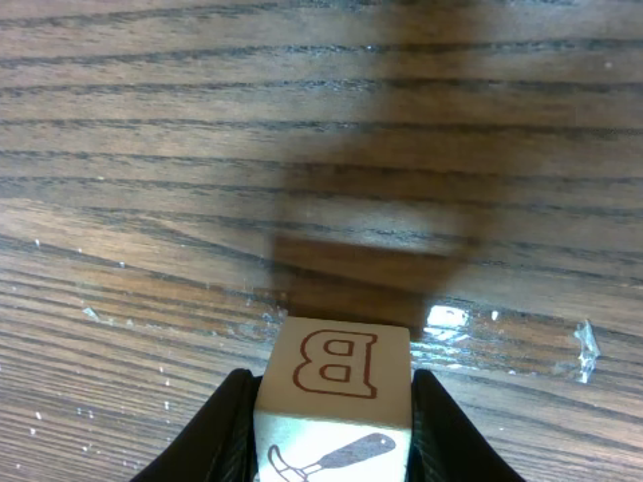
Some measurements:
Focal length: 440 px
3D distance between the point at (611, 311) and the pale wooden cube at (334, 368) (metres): 0.061
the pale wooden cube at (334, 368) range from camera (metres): 0.088
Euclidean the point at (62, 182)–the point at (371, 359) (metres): 0.084
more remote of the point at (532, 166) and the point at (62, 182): point at (62, 182)
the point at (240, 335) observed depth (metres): 0.116
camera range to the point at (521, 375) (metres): 0.105
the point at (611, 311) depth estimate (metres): 0.093
